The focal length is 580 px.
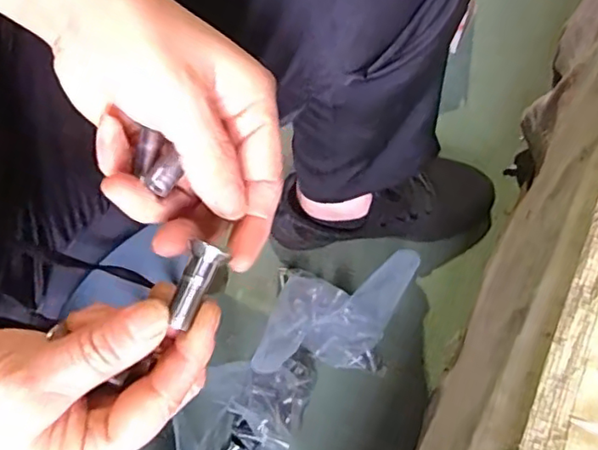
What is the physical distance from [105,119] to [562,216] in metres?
0.297

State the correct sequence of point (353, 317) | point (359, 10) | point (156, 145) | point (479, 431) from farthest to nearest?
point (353, 317) > point (479, 431) > point (359, 10) > point (156, 145)

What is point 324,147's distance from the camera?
0.450 m

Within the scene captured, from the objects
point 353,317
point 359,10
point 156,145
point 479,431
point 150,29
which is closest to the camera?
point 150,29

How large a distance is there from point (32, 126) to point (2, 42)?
0.046 metres

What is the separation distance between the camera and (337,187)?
51.4 cm

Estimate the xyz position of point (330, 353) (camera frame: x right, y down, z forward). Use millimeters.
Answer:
(33, 137, 617)

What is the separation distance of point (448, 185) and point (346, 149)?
218 millimetres

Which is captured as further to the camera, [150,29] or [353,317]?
[353,317]

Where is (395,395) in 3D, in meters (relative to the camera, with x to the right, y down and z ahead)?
(0.107, 0.190, 0.637)

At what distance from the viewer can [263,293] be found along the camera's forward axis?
656 millimetres

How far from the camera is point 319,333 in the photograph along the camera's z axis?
61.6cm

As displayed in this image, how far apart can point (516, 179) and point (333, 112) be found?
13.91 inches

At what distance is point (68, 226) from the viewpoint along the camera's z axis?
390mm

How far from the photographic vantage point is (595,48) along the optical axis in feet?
1.591

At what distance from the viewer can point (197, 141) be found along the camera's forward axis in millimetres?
226

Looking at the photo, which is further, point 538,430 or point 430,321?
point 430,321

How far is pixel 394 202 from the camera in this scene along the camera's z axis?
22.63 inches

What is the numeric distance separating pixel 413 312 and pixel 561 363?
331 millimetres

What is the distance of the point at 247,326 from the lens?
2.110 feet

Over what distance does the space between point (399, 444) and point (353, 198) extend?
283 millimetres

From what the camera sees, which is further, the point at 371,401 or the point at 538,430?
the point at 371,401

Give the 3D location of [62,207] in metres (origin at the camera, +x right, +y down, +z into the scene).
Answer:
(-0.149, -0.011, 0.381)
